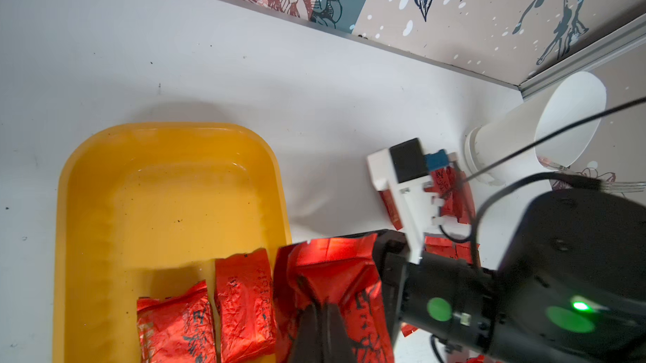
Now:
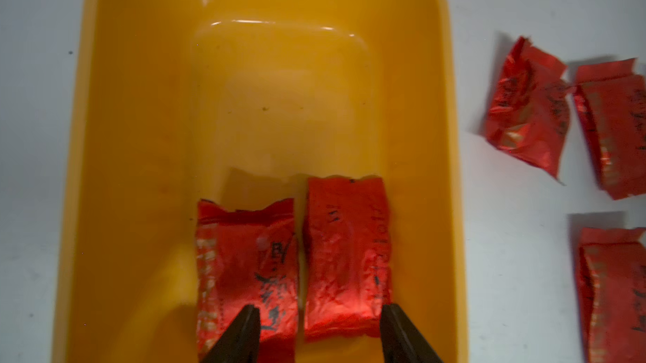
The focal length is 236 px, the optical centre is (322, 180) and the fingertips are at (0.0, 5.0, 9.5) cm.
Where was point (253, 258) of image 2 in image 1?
[181, 326]
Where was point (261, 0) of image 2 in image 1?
[169, 153]
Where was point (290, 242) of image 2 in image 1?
[206, 308]
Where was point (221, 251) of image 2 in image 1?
[157, 328]
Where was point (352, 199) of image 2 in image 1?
[245, 268]
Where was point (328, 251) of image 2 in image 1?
[232, 307]
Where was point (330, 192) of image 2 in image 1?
[231, 267]
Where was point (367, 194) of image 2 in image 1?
[255, 262]
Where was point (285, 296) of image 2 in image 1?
[206, 345]
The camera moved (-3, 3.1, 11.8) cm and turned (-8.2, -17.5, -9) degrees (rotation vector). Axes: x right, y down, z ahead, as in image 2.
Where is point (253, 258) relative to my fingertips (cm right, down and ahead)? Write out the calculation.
Same point in image 1: (181, 326)
Lens distortion: small
Corrected for the turn = (181, 326) rotated by (8.2, 17.5, 9) degrees = (257, 255)
Parallax in x = 257 - 253 = 4 px, too small to triangulate
Estimated depth ~ 13.0 cm
Right of the camera ~ -3.8 cm
Down from the camera ~ 4.1 cm
From the fingertips = (right, down, depth) - fingertips = (-3.8, 4.1, 13.0) - (0.0, 5.0, 9.5) = (-3.8, -0.9, 3.5) cm
Would closing now pinch that exact spot? no
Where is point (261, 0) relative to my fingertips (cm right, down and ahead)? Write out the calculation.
Same point in image 1: (169, 153)
Lens distortion: small
Corrected for the turn = (169, 153) rotated by (8.2, 17.5, 9) degrees = (261, 107)
Parallax in y = 107 - 0 = 107 px
Pixels from centre = 107 - 180 = -73 px
Depth = (focal length * move down - pixels from centre * move ahead) / parallax = (236 * 3.1 - (-73) * 11.8) / 107 = (731.6 - (-861.4)) / 107 = 1593 / 107 = 14.9 cm
Right of the camera ~ -3.9 cm
Down from the camera ~ -10.7 cm
From the fingertips = (right, down, depth) - fingertips = (-3.9, -10.7, 14.9) - (0.0, 5.0, 9.5) = (-3.9, -15.7, 5.4) cm
Would closing now pinch that exact spot? no
